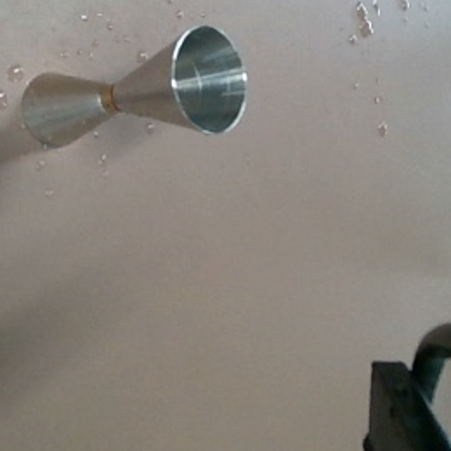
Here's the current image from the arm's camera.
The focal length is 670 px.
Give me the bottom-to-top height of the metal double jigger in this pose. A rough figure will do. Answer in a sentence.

Its top is 5 inches up.

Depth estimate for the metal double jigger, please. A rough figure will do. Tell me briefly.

12 inches or so.

